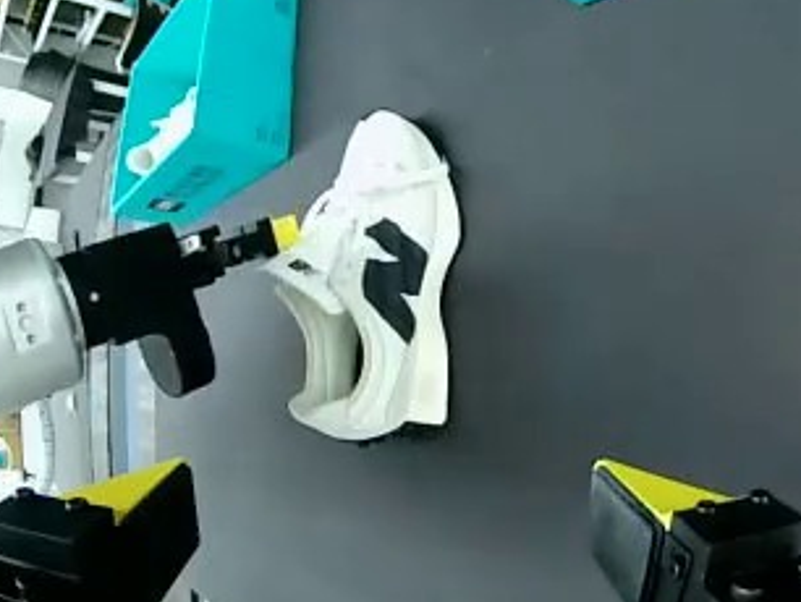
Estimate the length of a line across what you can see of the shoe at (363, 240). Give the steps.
True size ≈ 28.1 cm
Edge pixels: (351, 439), (372, 115)
Size in the image = √((372 − 351)² + (439 − 115)²) = 325 px
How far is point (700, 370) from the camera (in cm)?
30.4
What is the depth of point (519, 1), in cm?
44.1
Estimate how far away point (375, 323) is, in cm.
41.8
